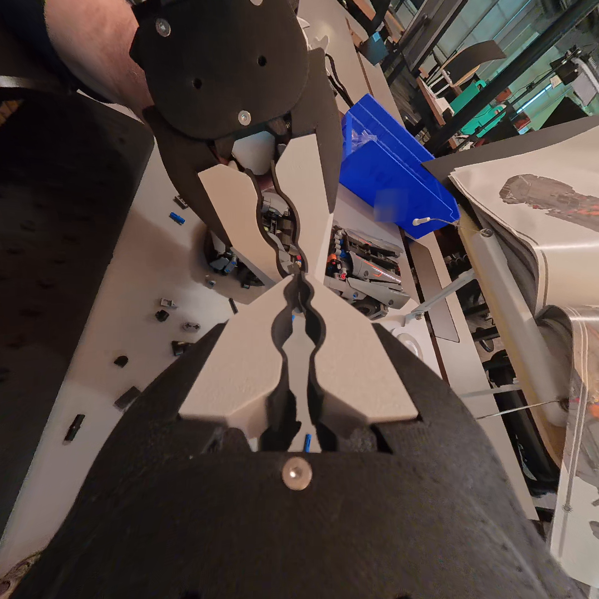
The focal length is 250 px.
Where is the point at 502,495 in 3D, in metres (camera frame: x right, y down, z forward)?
(0.040, 0.039, 0.050)

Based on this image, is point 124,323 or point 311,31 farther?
point 311,31

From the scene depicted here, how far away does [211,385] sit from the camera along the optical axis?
2.80 inches

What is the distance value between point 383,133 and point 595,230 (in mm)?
502

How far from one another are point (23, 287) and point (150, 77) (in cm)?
16.5

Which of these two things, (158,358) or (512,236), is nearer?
(158,358)

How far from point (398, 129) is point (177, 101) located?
659 mm

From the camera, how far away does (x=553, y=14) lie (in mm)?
4539

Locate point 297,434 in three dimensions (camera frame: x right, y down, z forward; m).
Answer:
(-0.002, 0.137, 0.257)

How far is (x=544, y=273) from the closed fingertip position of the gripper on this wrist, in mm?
245

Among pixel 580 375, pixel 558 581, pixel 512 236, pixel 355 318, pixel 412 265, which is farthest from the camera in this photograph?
pixel 412 265

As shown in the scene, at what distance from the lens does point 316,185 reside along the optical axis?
0.138 meters

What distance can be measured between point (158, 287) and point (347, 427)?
23.2 centimetres

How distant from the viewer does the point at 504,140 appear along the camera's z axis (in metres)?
0.409

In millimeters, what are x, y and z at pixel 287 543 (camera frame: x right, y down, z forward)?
(-2, 40, 41)

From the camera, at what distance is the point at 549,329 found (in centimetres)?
23.5

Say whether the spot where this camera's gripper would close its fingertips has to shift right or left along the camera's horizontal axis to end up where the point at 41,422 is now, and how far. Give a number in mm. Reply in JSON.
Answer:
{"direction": "left", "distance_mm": 163}

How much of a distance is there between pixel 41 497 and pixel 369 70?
54.86 inches

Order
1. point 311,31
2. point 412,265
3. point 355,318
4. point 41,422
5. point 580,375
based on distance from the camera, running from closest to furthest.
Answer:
point 355,318
point 41,422
point 580,375
point 412,265
point 311,31

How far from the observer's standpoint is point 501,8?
4.712 meters

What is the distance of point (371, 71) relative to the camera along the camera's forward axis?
0.997 metres

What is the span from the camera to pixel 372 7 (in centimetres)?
129.3

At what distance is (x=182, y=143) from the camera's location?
0.123 meters

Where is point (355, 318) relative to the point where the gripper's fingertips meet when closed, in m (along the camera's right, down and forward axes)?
(0.021, 0.022, -0.055)

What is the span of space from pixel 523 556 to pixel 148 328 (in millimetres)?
248

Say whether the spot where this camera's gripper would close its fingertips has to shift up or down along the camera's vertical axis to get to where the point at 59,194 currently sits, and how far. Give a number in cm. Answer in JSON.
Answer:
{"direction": "up", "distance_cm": 7.2}

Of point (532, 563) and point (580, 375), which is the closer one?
point (532, 563)
